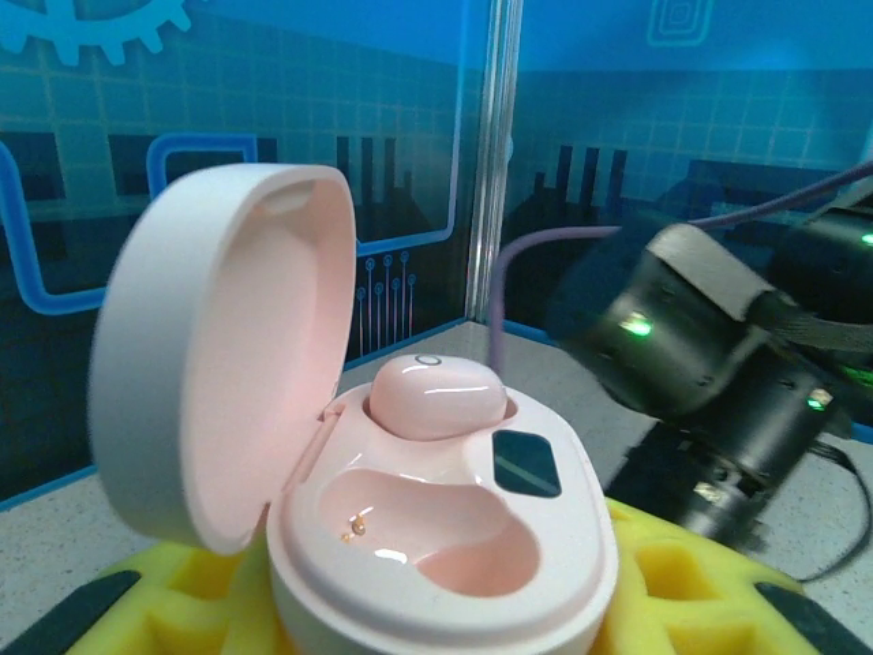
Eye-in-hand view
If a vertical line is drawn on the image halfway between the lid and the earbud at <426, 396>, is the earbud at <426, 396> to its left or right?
right

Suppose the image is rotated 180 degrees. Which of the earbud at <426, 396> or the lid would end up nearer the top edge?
the earbud

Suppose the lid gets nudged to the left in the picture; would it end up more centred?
no

